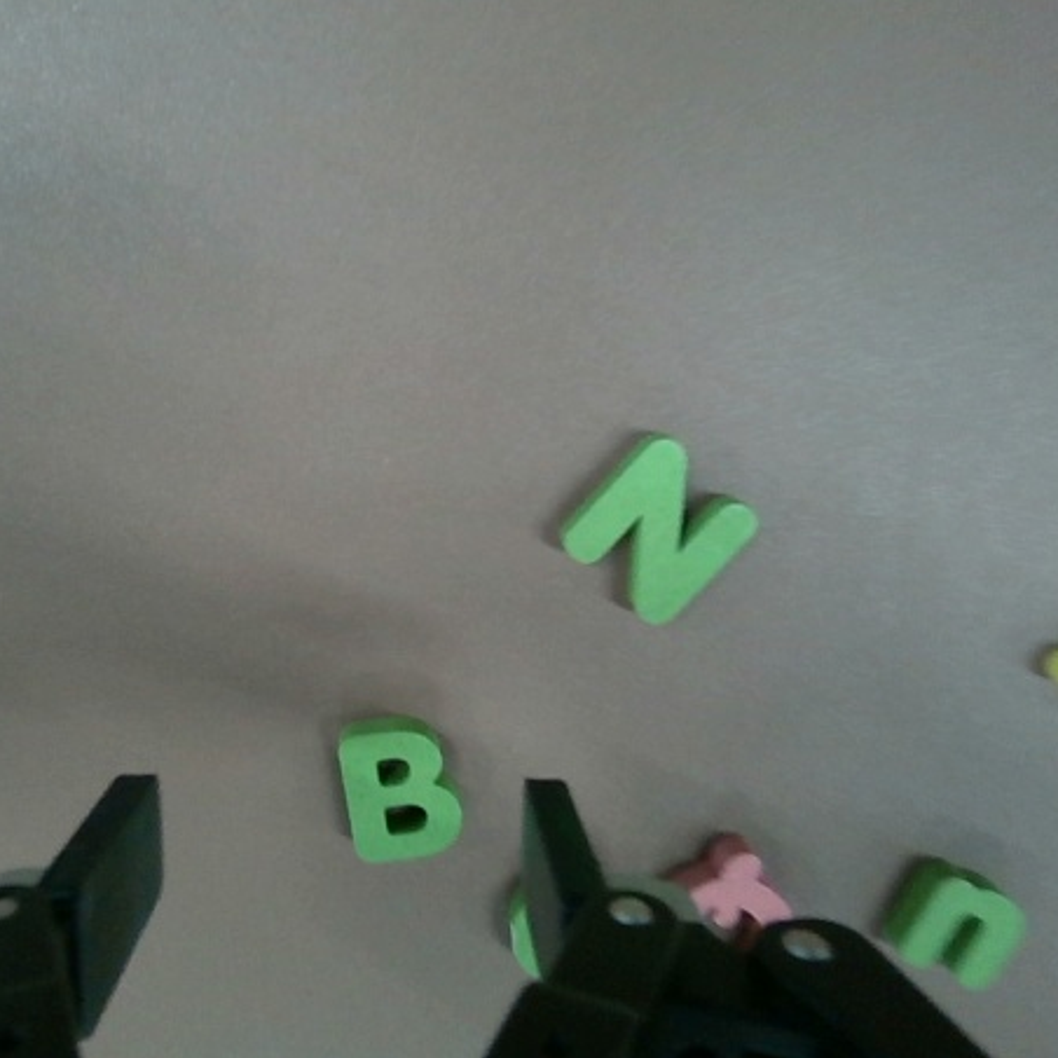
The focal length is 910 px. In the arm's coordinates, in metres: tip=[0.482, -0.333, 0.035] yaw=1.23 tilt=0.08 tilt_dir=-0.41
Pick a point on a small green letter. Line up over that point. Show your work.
Small green letter: pixel (401, 797)
Spot straight below the gripper: (350, 764)
Offset right in the picture ≈ 0.011 m
Offset up in the picture ≈ -0.008 m
Picture right, in the arm's axes = (cos(yaw), sin(yaw)) = (cos(1.23), sin(1.23)) = (0.334, 0.942)
Picture up, in the arm's axes = (-sin(yaw), cos(yaw)) = (-0.942, 0.334)
Move = offset right * picture right + offset up * picture up = 0.011 * (0.334, 0.942) + (-0.008) * (-0.942, 0.334) = (0.011, 0.008) m
Target = tip + move = (0.482, -0.333) + (0.011, 0.008) = (0.493, -0.325) m
Distance to move = sqrt(0.011^2 + 0.008^2) = 0.014 m
Lined up to begin with (within 0.02 m)? 0.014 < 0.02, so yes
